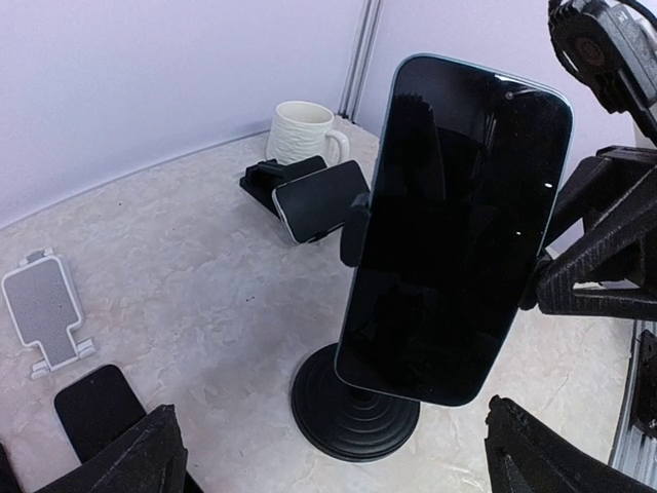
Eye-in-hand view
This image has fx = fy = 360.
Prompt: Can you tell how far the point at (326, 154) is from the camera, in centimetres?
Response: ~53.0 cm.

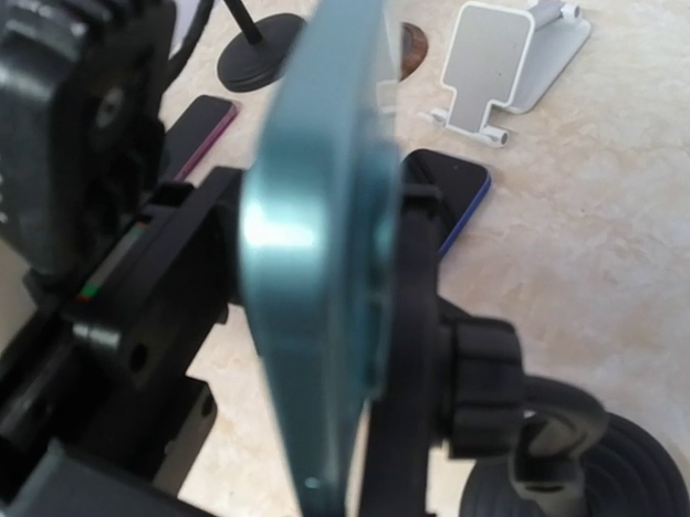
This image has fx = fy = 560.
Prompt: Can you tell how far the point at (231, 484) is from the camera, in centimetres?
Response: ~34.0 cm.

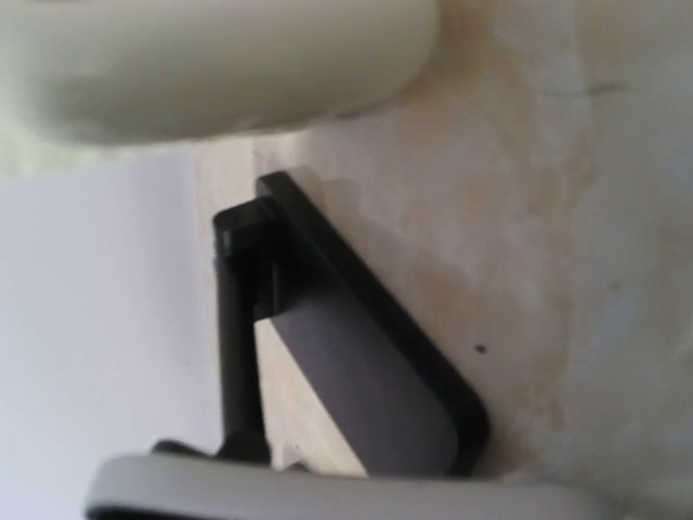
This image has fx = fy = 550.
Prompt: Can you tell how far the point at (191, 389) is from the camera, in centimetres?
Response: ~57.0 cm.

